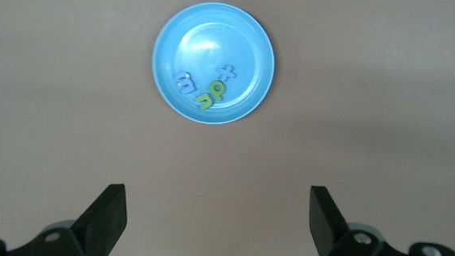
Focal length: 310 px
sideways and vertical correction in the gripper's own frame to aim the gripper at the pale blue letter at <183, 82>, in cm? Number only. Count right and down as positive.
-8.1, -3.5
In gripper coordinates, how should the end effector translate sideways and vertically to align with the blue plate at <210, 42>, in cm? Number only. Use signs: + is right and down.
-3.6, -10.3
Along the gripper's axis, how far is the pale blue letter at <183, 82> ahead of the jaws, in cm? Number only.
37.0
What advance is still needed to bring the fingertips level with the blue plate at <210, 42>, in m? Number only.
0.374
